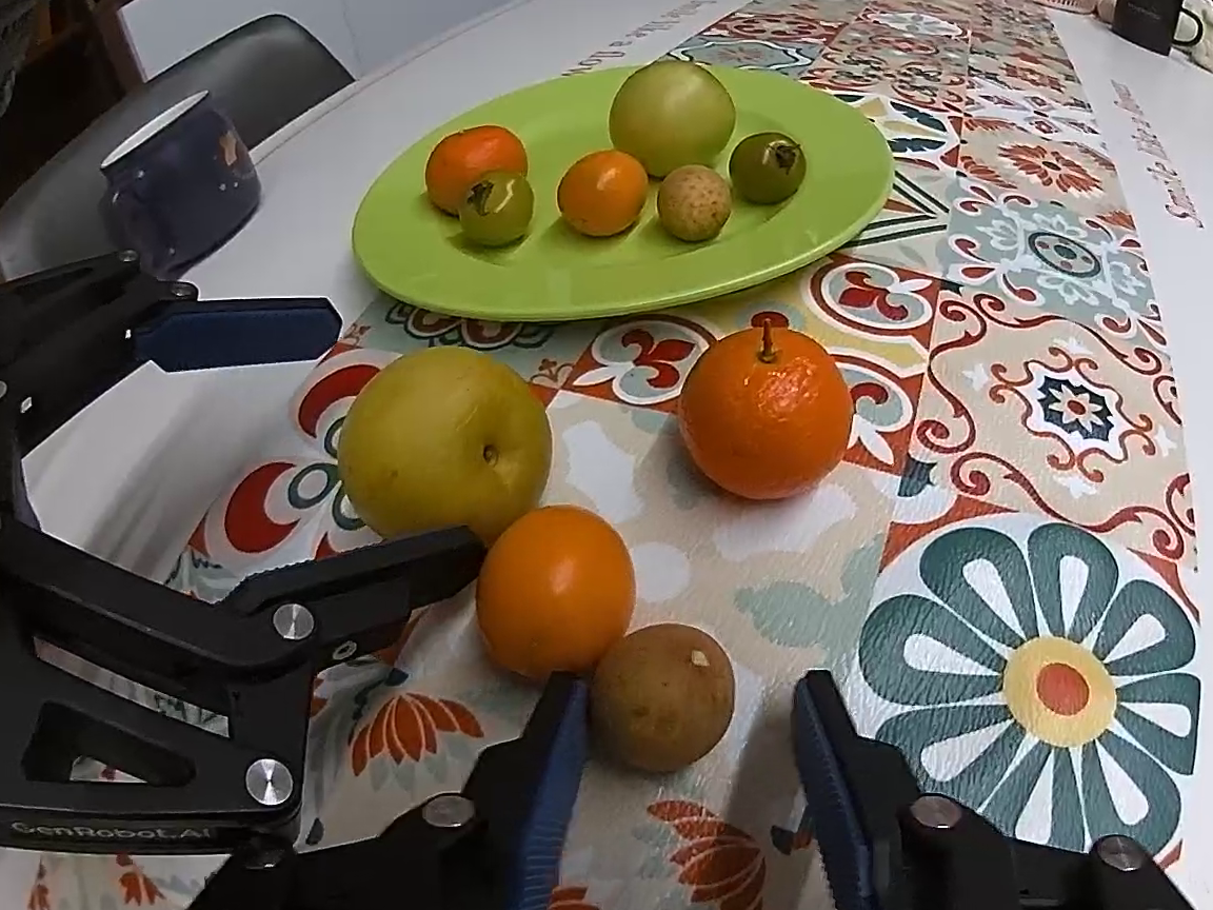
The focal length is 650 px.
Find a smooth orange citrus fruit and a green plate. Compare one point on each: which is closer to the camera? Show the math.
Smooth orange citrus fruit: at (554, 590), depth: about 12.0 cm
Green plate: at (554, 276), depth: about 19.2 cm
Compare the depths: 12.0 < 19.2
Closer: smooth orange citrus fruit
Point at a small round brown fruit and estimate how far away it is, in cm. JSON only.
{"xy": [665, 680], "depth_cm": 11.4}
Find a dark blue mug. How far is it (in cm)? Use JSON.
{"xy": [180, 181], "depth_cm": 23.2}
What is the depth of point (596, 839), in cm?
11.9
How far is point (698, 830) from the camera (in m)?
0.12
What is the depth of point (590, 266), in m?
0.21
